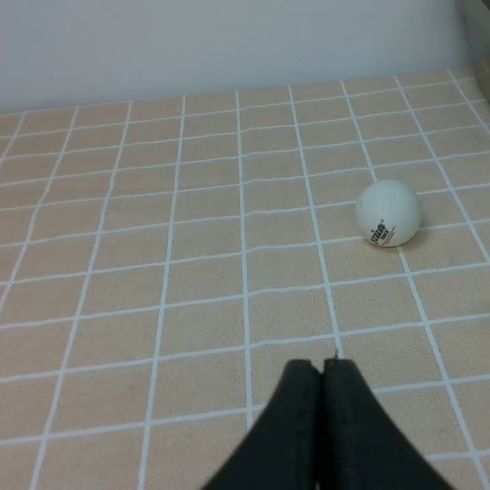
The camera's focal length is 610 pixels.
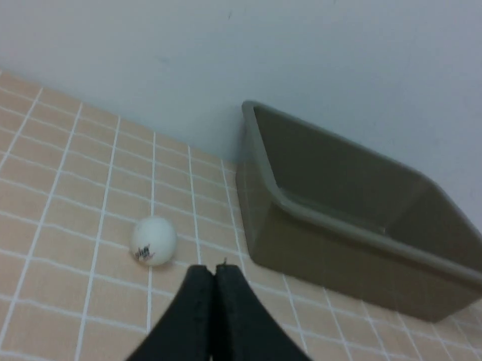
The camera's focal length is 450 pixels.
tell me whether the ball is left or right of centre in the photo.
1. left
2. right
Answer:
1
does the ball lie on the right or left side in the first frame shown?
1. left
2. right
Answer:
2
